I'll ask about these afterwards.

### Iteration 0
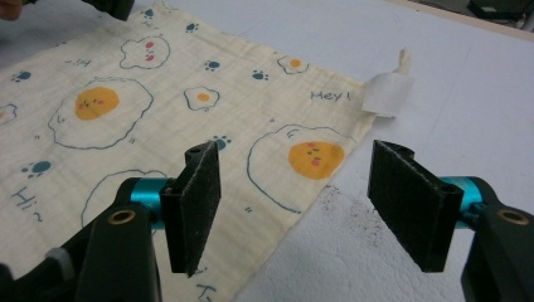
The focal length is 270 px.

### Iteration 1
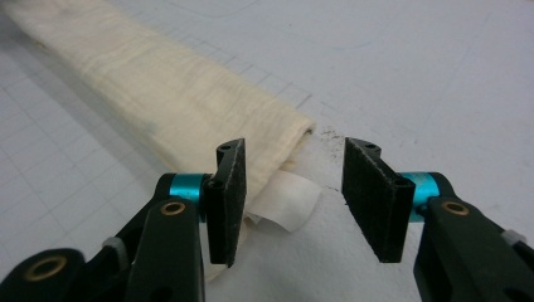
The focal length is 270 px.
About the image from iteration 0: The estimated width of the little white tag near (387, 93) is 32 mm.
